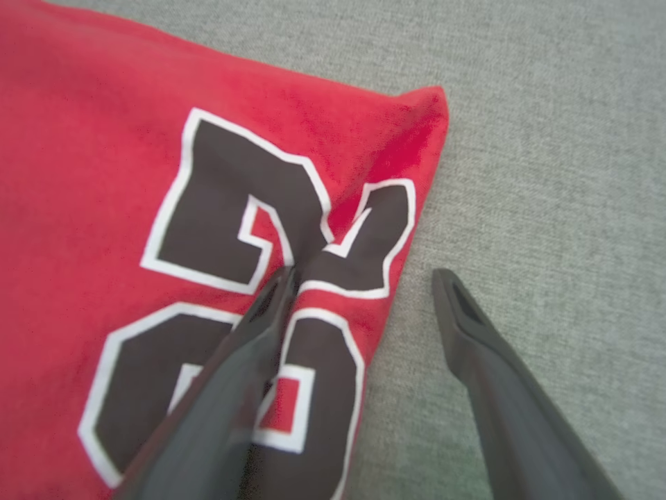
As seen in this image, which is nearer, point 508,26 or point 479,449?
point 479,449

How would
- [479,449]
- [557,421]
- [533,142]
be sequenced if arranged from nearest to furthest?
[557,421], [479,449], [533,142]

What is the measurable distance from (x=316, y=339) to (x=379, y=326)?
0.061 ft

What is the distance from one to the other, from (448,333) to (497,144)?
0.068m

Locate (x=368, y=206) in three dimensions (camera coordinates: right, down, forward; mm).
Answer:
(10, -13, 100)

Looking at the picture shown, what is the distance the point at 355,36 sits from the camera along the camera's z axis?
0.131 meters

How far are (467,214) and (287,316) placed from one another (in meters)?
0.063

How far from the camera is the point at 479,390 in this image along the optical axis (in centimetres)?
7.2

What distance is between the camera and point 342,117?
0.338ft

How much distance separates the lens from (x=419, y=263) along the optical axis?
102mm

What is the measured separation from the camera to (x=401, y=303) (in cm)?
10.0

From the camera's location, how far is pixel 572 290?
9.7 centimetres

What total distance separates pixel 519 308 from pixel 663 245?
5.3cm

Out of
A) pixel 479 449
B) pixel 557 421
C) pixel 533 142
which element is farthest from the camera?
pixel 533 142

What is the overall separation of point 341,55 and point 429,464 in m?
0.138

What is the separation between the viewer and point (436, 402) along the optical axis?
0.092 meters

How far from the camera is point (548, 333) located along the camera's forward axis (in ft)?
0.309

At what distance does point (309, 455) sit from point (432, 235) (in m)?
0.068

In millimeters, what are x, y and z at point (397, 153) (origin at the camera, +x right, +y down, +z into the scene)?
(20, -30, 103)

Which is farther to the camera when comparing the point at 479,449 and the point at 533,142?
the point at 533,142

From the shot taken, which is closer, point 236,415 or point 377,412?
point 236,415

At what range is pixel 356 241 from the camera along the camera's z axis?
0.094 meters

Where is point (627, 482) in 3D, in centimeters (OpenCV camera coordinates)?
(7.8, 6.2, 8.3)
